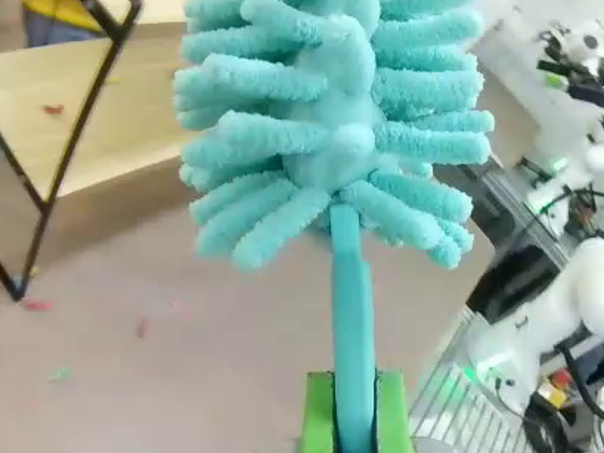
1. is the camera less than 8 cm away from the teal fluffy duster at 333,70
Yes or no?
No.
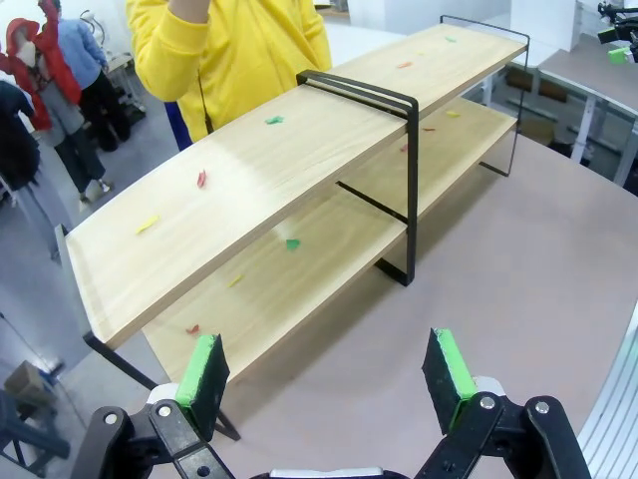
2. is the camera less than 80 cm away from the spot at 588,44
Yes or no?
No.
